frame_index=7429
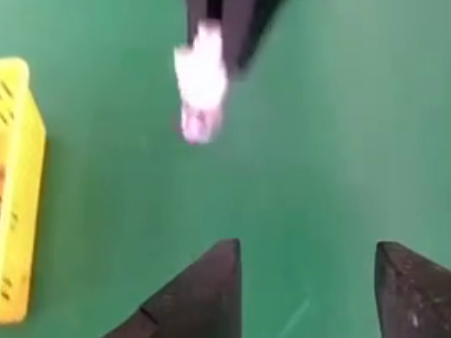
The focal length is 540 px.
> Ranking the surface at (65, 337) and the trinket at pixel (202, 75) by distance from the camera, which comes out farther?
the surface at (65, 337)
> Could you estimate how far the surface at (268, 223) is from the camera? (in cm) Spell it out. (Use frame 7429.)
thirty-two centimetres
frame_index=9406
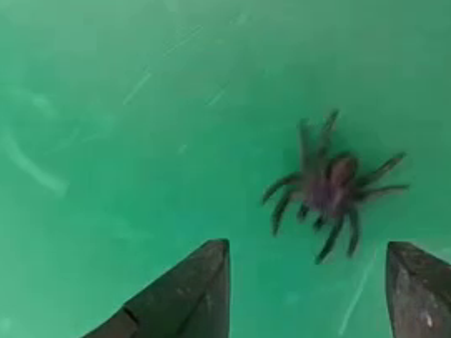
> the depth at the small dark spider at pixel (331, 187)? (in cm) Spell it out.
thirteen centimetres
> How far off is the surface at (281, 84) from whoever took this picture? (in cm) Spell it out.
thirteen centimetres
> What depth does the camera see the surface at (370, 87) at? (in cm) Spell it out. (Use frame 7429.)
thirty-five centimetres
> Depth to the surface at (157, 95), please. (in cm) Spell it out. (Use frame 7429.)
thirty-seven centimetres
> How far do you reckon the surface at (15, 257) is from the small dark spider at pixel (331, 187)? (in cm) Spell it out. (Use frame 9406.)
eight centimetres
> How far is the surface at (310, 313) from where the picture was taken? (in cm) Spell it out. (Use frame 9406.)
fourteen centimetres
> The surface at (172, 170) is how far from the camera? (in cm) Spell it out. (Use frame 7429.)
thirty-four centimetres
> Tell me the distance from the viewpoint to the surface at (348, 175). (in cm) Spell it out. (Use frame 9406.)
thirteen centimetres
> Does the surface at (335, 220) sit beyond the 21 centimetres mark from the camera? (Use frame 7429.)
yes
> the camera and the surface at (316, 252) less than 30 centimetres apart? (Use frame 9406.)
yes
